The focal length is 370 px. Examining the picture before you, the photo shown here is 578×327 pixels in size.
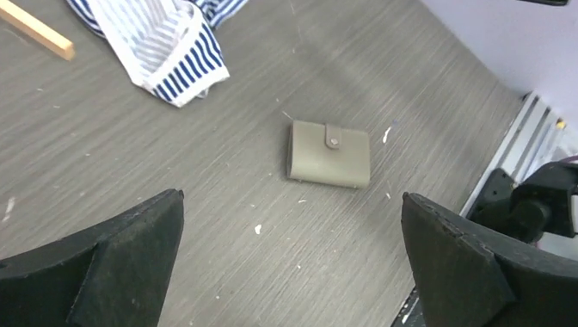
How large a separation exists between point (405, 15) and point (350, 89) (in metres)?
0.208

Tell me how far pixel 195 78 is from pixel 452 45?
467 millimetres

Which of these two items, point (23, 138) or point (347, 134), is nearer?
point (23, 138)

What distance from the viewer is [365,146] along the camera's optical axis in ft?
1.554

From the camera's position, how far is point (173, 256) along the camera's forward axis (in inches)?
5.54

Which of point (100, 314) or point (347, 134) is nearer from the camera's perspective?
point (100, 314)

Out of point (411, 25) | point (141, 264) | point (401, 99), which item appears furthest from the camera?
point (411, 25)

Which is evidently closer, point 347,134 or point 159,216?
point 159,216

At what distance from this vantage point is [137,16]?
40.9 centimetres

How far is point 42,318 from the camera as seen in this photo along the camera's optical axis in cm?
6.9

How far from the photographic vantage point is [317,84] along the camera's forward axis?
0.516 m

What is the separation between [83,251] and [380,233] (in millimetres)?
426

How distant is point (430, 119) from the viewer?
0.565 m

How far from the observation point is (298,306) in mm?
410

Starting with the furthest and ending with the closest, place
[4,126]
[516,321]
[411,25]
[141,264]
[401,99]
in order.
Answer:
[411,25], [401,99], [4,126], [141,264], [516,321]

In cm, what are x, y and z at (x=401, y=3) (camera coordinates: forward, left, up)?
(63.2, -19.6, 27.9)

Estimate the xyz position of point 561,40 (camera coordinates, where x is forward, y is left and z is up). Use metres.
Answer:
(0.586, -0.446, 0.202)

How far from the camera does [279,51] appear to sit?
1.680 feet

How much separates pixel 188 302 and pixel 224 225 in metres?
0.085

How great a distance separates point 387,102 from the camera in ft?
1.794

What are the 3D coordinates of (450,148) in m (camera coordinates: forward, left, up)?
(0.558, -0.246, 0.023)

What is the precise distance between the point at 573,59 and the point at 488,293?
697 mm

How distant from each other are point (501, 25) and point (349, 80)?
1.045ft
